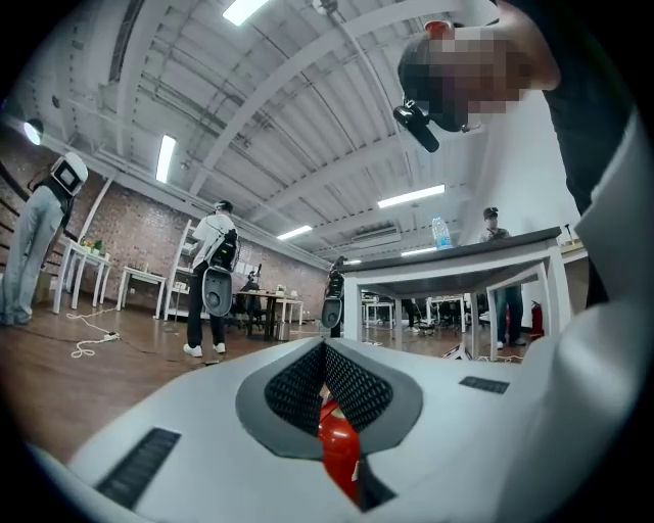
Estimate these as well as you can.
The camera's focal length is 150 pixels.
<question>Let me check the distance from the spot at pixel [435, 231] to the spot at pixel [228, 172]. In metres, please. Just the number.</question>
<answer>3.61</answer>
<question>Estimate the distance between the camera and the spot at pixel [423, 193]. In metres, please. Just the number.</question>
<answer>2.24</answer>
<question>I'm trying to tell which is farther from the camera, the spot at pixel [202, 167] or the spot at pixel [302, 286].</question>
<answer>spot at pixel [302, 286]</answer>
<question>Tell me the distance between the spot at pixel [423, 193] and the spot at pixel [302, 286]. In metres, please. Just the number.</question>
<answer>4.91</answer>
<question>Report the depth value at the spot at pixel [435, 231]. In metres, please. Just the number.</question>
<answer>0.56</answer>
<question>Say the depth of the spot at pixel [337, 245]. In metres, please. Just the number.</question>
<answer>5.49</answer>
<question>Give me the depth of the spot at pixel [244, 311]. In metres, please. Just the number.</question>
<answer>2.75</answer>
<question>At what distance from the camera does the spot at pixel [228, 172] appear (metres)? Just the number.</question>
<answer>2.58</answer>
